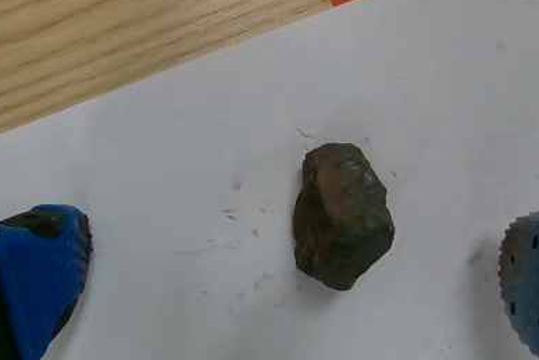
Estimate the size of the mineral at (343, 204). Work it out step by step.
True span: about 3.0 cm
Edges: (343, 143), (343, 289)
Span in the image = 289 - 143 = 146 px
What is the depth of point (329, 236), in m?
0.103
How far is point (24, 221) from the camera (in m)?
0.102
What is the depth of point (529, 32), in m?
0.115
